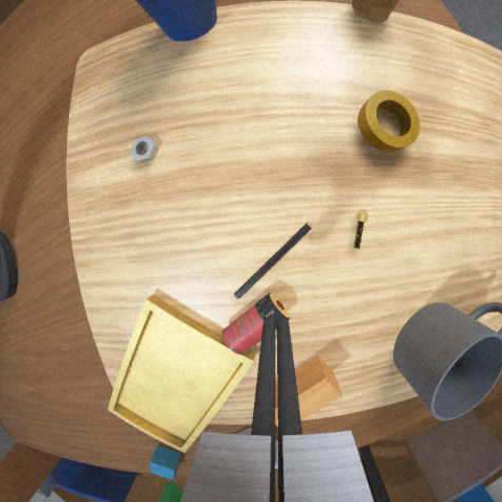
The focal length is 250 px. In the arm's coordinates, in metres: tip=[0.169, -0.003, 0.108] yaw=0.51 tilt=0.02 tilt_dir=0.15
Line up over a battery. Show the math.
Battery: at (252, 324)
Going straight down, the gripper lands at: (273, 283)
Gap right in the image ≈ -0.016 m
Gap up in the image ≈ -0.025 m
Image right, in the arm's axes = (cos(yaw), sin(yaw)) = (cos(0.51), sin(0.51)) = (0.873, 0.488)
Image up, in the arm's axes = (-sin(yaw), cos(yaw)) = (-0.488, 0.873)
Move = gap right × image right + gap up × image up = -0.016 × (0.873, 0.488) + (-0.025) × (-0.488, 0.873) = (-0.002, -0.030) m
Target = tip + move = (0.169, -0.003) + (-0.002, -0.030) = (0.167, -0.033) m
Distance to move = √((-0.002)² + (-0.030)²) = 0.030 m
Lined up to begin with (within 0.02 m)? 0.030 ≥ 0.02, so no
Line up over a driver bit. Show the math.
Driver bit: at (272, 260)
Going straight down, the gripper lands at: (273, 283)
Gap right in the image ≈ -0.001 m
Gap up in the image ≈ 0.019 m
Image right, in the arm's axes = (cos(yaw), sin(yaw)) = (cos(0.51), sin(0.51)) = (0.873, 0.488)
Image up, in the arm's axes = (-sin(yaw), cos(yaw)) = (-0.488, 0.873)
Move = gap right × image right + gap up × image up = -0.001 × (0.873, 0.488) + 0.019 × (-0.488, 0.873) = (-0.010, 0.016) m
Target = tip + move = (0.169, -0.003) + (-0.010, 0.016) = (0.159, 0.013) m
Distance to move = √((-0.010)² + 0.016²) = 0.019 m
Lined up to begin with (within 0.02 m)? 0.019 < 0.02, so yes
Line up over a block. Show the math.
Block: at (313, 387)
Going straight down, the gripper lands at: (273, 283)
Gap right in the image ≈ 0.029 m
Gap up in the image ≈ -0.076 m
Image right, in the arm's axes = (cos(yaw), sin(yaw)) = (cos(0.51), sin(0.51)) = (0.873, 0.488)
Image up, in the arm's axes = (-sin(yaw), cos(yaw)) = (-0.488, 0.873)
Move = gap right × image right + gap up × image up = 0.029 × (0.873, 0.488) + (-0.076) × (-0.488, 0.873) = (0.062, -0.052) m
Target = tip + move = (0.169, -0.003) + (0.062, -0.052) = (0.231, -0.055) m
Distance to move = √(0.062² + (-0.052)²) = 0.081 m
Lined up to begin with (within 0.02 m)? 0.081 ≥ 0.02, so no
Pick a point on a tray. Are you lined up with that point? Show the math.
Tray: at (175, 375)
Going straight down, the gripper lands at: (273, 283)
Gap right in the image ≈ -0.098 m
Gap up in the image ≈ -0.094 m
Image right, in the arm's axes = (cos(yaw), sin(yaw)) = (cos(0.51), sin(0.51)) = (0.873, 0.488)
Image up, in the arm's axes = (-sin(yaw), cos(yaw)) = (-0.488, 0.873)
Move = gap right × image right + gap up × image up = -0.098 × (0.873, 0.488) + (-0.094) × (-0.488, 0.873) = (-0.040, -0.130) m
Target = tip + move = (0.169, -0.003) + (-0.040, -0.130) = (0.129, -0.133) m
Distance to move = √((-0.040)² + (-0.130)²) = 0.136 m
Lined up (within 0.02 m)? 0.136 ≥ 0.02, so no
